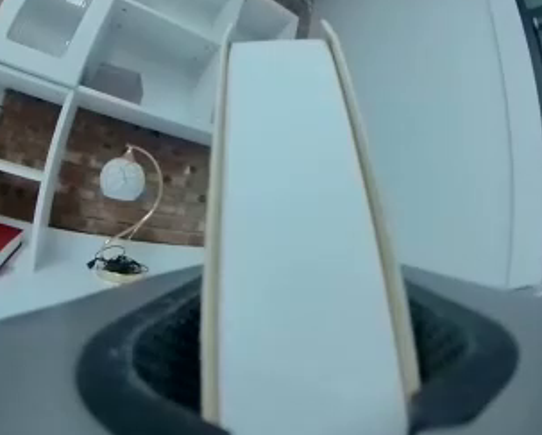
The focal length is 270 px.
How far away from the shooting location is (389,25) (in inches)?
37.06

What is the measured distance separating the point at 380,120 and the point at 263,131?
41.58 inches

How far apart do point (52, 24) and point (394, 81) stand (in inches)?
47.80

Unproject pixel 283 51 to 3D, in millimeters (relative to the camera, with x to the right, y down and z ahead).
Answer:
(5, -72, 102)

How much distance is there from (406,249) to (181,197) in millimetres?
893

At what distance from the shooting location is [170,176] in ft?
3.595

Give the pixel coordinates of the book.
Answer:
[296, 247]

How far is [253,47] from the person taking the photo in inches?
4.10

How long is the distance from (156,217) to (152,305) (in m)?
1.092

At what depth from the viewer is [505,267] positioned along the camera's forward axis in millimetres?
627

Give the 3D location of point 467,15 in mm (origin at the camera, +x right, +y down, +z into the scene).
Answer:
(736, -694, 649)

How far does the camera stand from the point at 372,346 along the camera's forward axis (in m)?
0.078

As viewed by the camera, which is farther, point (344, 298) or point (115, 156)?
point (115, 156)

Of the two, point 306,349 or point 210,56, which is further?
point 210,56

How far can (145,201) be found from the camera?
41.59 inches

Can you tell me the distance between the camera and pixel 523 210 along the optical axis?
1.900 feet

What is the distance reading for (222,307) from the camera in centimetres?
8.6

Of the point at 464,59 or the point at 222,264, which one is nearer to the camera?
the point at 222,264
